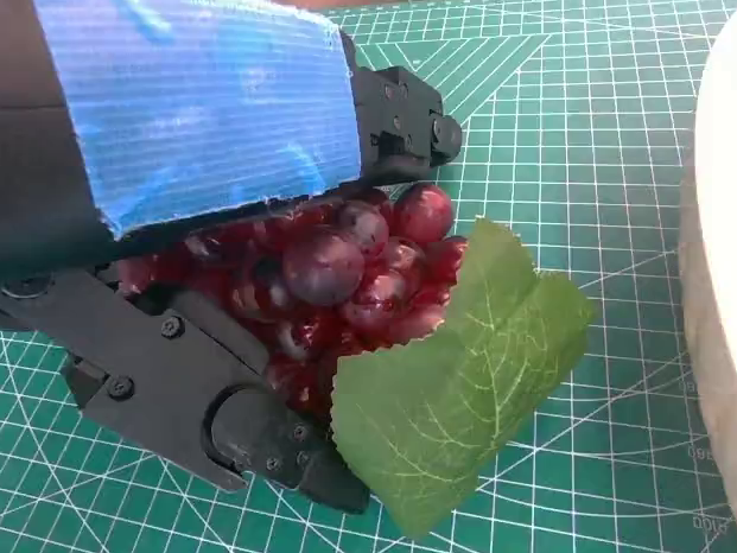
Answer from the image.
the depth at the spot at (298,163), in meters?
It's roughly 0.074m from the lens.
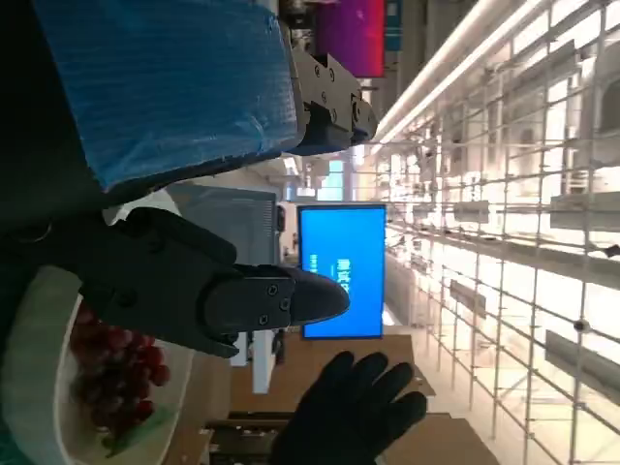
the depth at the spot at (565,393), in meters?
It's roughly 2.844m from the lens.
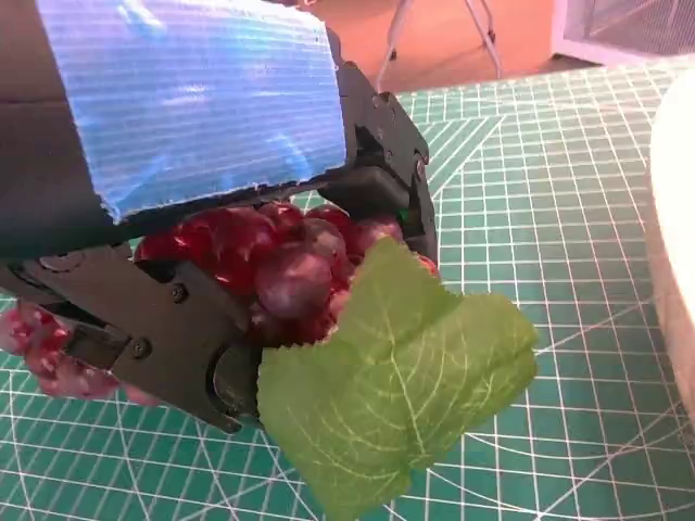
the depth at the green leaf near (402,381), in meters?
It's roughly 0.078m from the lens.
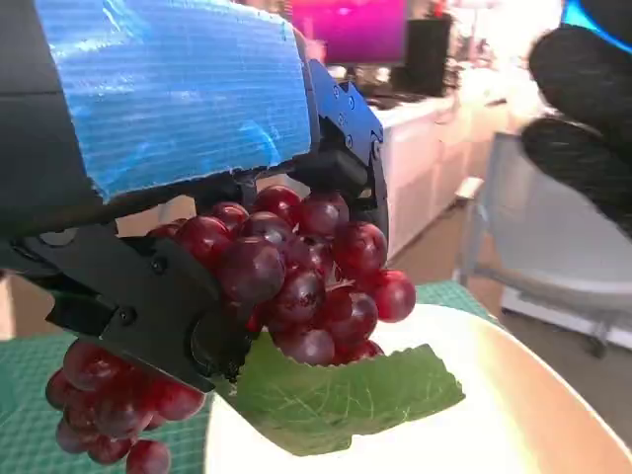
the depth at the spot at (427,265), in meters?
It's roughly 2.195m from the lens.
